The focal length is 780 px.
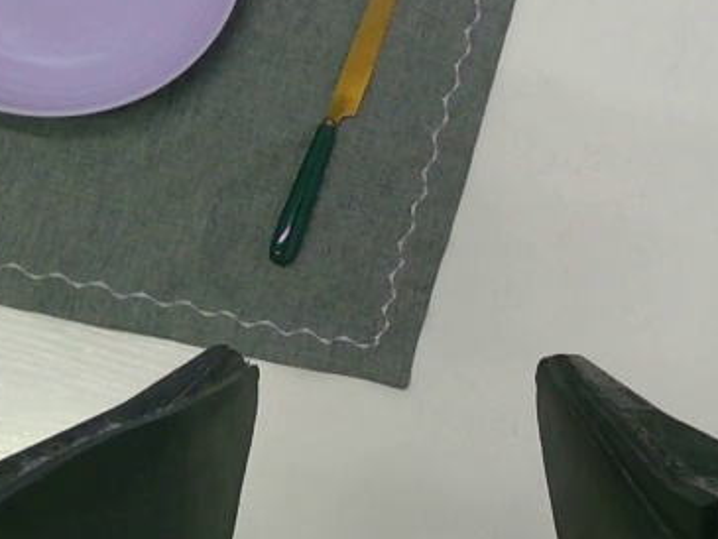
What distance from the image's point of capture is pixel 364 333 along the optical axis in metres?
0.433

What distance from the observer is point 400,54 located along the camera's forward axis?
0.450 metres

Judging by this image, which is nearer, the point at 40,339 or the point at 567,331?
the point at 40,339

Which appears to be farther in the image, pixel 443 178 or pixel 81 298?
pixel 443 178

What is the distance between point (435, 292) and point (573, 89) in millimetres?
153

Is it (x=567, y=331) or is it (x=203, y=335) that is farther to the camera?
(x=567, y=331)

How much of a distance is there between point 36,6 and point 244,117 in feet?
0.399

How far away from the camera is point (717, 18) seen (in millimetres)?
486

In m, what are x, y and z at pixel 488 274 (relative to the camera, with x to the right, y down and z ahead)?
(0.076, 0.003, 0.447)

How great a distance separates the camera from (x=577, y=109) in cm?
46.5

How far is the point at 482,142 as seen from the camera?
1.488 feet

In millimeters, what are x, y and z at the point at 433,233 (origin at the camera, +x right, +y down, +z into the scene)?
(43, -21, 444)

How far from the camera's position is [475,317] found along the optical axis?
0.444m

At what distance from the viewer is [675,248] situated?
18.42 inches

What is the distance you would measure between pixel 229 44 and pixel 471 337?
0.214 m

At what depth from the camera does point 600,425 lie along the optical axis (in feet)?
0.332

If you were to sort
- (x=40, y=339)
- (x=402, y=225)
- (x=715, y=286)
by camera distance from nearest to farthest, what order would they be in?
1. (x=40, y=339)
2. (x=402, y=225)
3. (x=715, y=286)

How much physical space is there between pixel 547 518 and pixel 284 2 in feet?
1.092

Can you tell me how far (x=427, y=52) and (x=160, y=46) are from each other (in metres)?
0.151

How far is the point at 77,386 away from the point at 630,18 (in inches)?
15.40

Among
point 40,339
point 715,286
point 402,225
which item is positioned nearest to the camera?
point 40,339

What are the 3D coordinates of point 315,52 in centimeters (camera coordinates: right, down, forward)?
(-2.4, -12.4, 44.3)

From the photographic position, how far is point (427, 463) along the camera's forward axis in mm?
433
